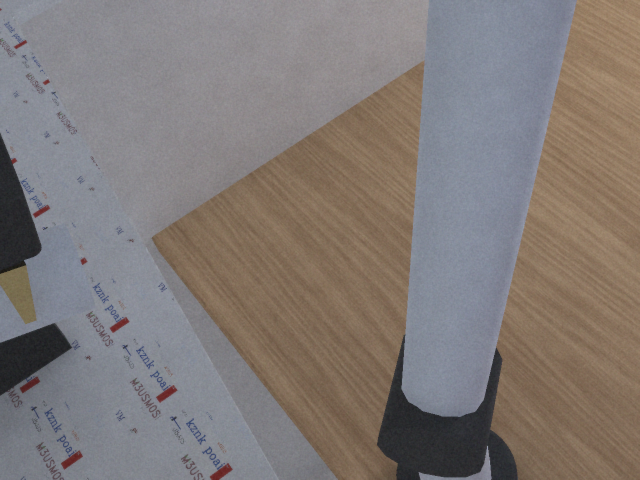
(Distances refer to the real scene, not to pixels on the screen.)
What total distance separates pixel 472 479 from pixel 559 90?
0.526 metres

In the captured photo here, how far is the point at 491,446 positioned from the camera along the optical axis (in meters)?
0.793

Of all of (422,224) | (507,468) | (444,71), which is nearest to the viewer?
(444,71)

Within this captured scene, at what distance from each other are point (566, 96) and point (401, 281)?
0.310 meters

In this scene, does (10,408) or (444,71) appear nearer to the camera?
(444,71)

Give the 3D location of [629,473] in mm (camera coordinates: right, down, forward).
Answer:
(263, 199, 791)

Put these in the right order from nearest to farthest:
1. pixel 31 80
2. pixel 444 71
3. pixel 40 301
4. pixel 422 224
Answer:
pixel 444 71 → pixel 422 224 → pixel 40 301 → pixel 31 80

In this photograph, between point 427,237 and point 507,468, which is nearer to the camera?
point 427,237

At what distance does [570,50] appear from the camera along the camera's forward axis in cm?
111.8

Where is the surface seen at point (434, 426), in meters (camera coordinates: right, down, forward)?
(0.078, 0.127, 0.635)

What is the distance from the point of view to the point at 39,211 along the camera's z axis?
7.169 ft

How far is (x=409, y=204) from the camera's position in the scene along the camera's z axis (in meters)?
1.022

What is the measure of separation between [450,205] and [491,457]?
1.303 ft

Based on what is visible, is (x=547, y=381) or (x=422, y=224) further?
(x=547, y=381)

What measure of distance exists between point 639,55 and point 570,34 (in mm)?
89

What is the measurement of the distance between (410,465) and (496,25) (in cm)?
41.6

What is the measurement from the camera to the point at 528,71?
0.378 meters

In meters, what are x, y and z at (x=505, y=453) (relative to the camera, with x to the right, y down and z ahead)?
(0.157, 0.181, 0.787)

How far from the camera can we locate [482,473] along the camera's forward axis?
741 millimetres

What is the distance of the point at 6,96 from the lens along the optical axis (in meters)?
2.481

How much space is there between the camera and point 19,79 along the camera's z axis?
99.02 inches

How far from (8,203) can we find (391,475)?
44.1cm

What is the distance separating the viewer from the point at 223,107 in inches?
40.00
